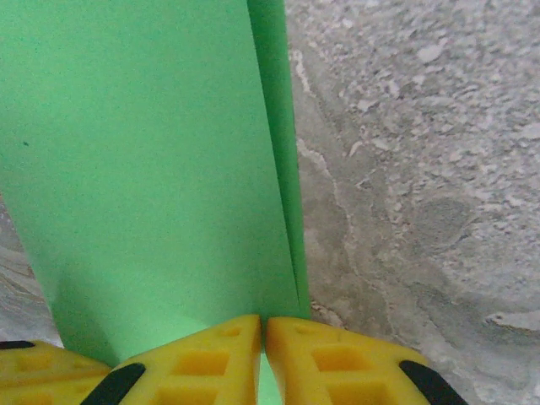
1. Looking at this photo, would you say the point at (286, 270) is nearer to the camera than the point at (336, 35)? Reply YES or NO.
NO.
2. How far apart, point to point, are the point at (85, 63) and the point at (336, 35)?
0.058 meters.
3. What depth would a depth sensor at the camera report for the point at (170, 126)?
0.076 meters.
